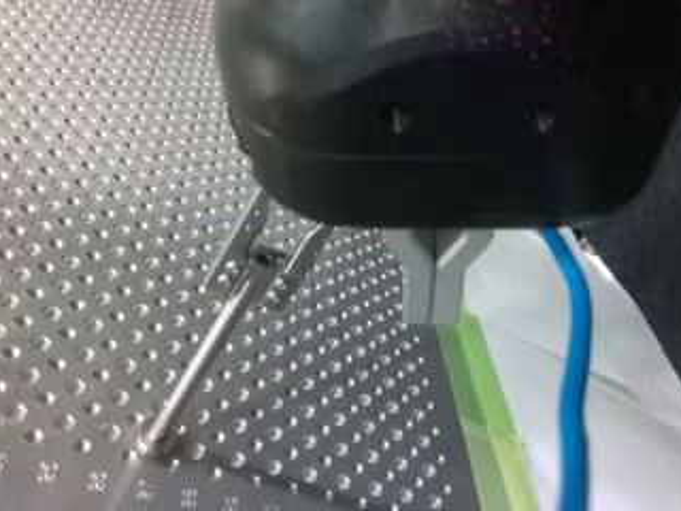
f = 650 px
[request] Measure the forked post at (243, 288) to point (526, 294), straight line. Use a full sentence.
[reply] The actual distance between the forked post at (243, 288) and point (526, 294) is close to 43.8 cm.
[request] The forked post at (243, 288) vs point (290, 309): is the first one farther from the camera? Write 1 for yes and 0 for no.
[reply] 0
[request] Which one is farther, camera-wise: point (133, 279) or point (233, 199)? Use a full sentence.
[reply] Between point (133, 279) and point (233, 199), the one lying at greater depth is point (233, 199).
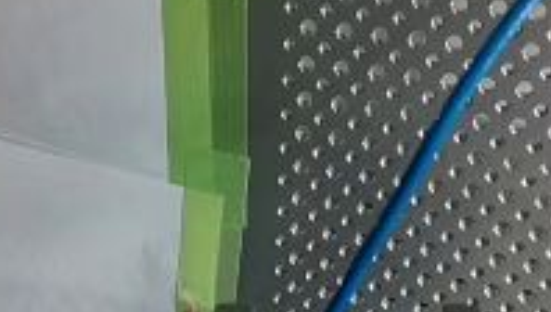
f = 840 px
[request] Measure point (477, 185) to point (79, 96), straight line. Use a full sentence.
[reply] The actual distance between point (477, 185) and point (79, 96) is close to 24.4 cm.
